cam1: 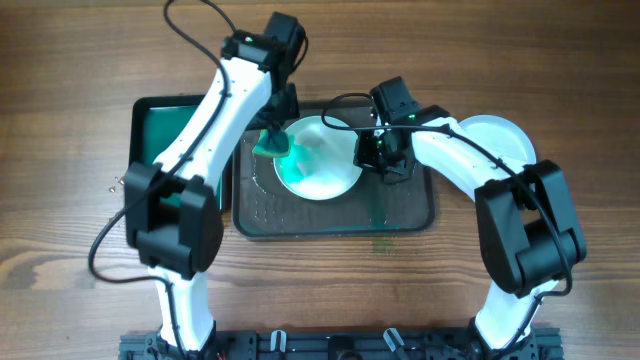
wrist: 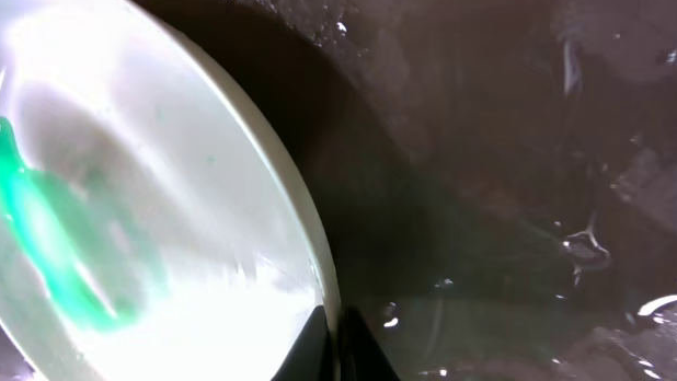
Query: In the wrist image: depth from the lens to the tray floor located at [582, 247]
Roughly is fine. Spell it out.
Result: Three inches.
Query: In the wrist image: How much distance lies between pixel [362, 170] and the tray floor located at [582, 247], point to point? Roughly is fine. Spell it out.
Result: Two inches.
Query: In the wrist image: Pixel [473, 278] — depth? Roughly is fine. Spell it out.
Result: Four inches.
